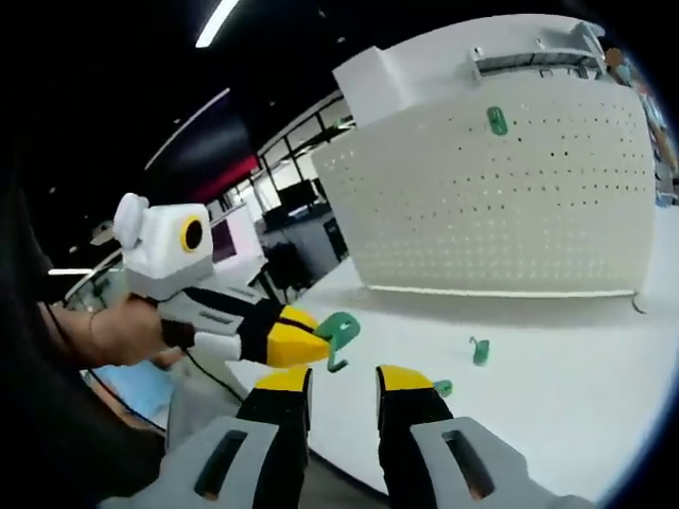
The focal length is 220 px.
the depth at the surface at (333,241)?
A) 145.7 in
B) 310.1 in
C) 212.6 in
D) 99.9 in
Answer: D
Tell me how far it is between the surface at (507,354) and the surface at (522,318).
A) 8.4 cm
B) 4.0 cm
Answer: A
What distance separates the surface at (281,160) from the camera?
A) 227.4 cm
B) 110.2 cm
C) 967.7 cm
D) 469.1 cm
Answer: D
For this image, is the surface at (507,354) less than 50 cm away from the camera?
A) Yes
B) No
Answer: A
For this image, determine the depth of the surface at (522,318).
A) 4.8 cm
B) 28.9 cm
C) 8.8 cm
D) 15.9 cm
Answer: B
